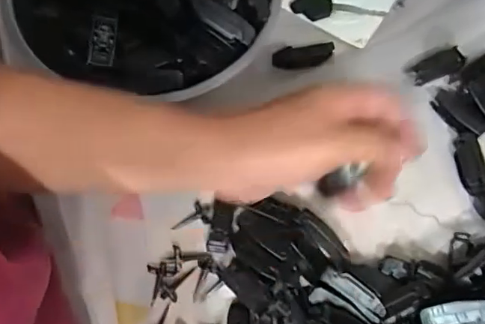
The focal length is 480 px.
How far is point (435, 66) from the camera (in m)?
0.402
